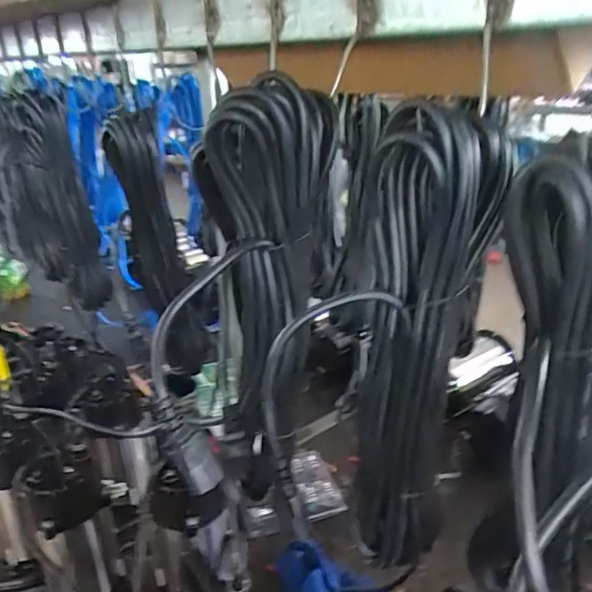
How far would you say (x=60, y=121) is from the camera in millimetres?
783

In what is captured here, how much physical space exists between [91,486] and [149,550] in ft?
0.846

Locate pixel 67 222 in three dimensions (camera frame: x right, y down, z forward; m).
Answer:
(-0.398, -0.127, 0.978)

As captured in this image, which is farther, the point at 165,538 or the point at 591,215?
the point at 165,538

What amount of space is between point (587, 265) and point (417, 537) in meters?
0.275

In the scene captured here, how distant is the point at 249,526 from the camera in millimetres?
902

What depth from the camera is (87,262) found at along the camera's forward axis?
1.023m

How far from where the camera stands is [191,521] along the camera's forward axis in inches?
25.58

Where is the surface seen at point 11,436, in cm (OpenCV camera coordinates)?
(-36.6, 18.1, 72.2)

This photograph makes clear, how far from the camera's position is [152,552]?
2.883 ft

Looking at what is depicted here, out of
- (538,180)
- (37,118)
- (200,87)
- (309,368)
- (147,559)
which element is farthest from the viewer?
(309,368)

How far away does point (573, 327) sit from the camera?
28.2 cm

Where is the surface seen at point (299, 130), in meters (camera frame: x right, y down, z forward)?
(0.002, -0.106, 0.360)

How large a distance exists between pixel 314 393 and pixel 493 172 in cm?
91.7

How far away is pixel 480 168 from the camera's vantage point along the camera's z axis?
0.330m

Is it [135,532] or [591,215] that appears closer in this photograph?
[591,215]

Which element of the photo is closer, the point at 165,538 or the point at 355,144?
the point at 355,144

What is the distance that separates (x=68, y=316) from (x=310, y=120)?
5.100 ft

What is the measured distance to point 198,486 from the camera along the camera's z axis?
0.351m

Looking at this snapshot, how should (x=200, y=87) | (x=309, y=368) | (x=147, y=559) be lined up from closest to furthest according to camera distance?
1. (x=147, y=559)
2. (x=200, y=87)
3. (x=309, y=368)

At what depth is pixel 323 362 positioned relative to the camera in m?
1.275

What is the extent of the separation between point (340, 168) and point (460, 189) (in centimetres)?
10.1

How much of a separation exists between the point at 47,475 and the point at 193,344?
0.756 ft
